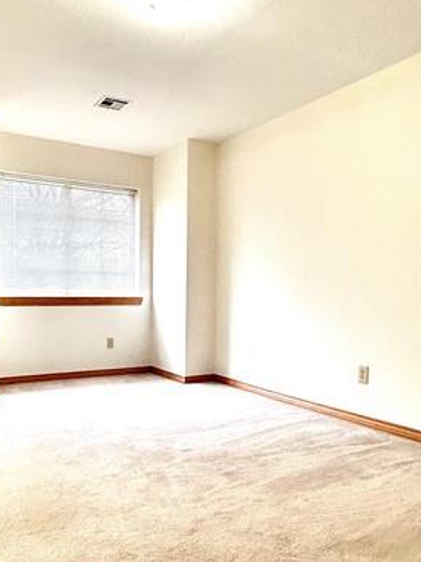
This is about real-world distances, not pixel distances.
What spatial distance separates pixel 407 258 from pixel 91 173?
3.19m

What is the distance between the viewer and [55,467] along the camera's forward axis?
2.33 meters

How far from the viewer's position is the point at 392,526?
1.85 m

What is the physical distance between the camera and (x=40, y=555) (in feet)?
5.00

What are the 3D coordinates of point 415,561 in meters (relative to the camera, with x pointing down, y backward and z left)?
(0.95, -1.60, -0.69)

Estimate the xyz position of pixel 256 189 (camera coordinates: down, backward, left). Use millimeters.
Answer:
(-783, -4404, -385)

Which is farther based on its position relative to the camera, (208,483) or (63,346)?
(63,346)

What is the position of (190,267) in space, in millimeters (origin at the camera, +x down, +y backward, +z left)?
(-105, -4693, 212)

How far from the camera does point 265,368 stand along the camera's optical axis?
4.19m

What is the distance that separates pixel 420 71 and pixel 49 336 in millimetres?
3689

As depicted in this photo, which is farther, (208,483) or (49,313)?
(49,313)

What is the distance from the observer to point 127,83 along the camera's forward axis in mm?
3509

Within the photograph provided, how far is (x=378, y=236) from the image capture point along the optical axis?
10.9 feet

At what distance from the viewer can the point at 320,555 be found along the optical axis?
63.3 inches

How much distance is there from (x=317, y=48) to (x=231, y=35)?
549mm

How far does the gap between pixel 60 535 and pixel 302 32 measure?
2837 millimetres

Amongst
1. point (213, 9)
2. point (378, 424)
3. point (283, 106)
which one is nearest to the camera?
point (213, 9)

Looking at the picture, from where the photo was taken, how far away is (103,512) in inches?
73.1

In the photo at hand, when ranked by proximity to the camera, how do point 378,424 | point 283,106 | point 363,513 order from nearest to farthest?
point 363,513 → point 378,424 → point 283,106

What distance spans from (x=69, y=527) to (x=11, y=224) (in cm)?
341

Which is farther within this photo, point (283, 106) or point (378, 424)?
point (283, 106)

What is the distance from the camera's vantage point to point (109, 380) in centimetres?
469

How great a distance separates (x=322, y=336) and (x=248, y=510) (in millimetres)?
1960
